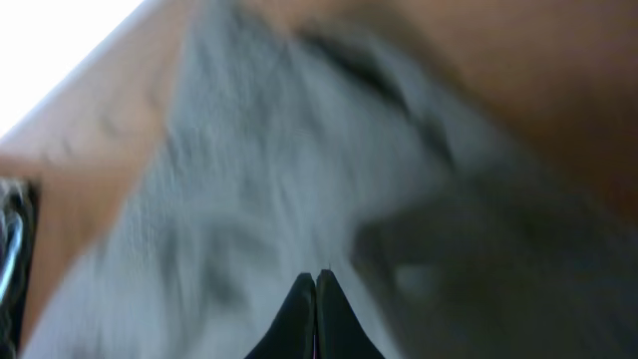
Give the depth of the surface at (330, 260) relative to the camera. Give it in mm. 135 mm or so.
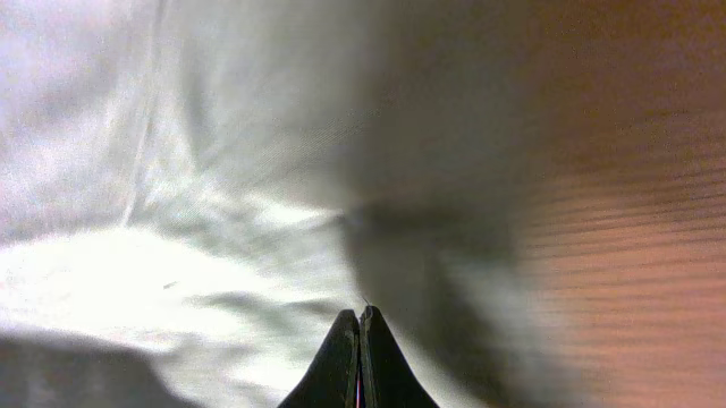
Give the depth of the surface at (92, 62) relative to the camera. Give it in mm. 136 mm or so.
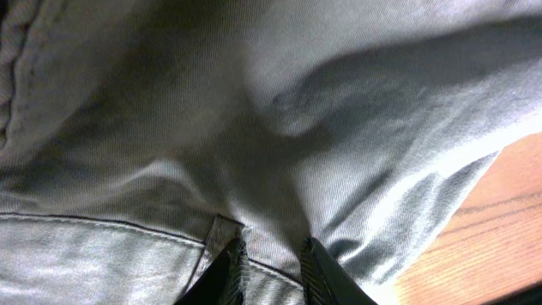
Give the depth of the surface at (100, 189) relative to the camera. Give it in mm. 108 mm or so.
